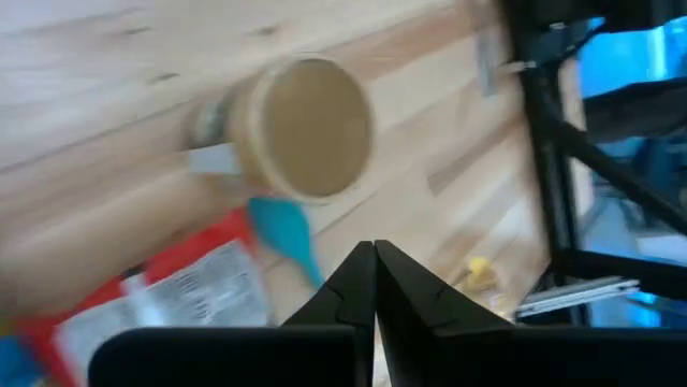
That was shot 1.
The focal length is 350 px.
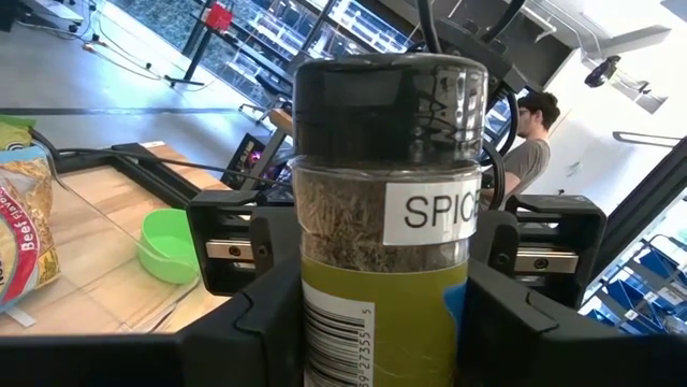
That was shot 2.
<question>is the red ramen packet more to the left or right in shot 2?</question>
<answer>left</answer>
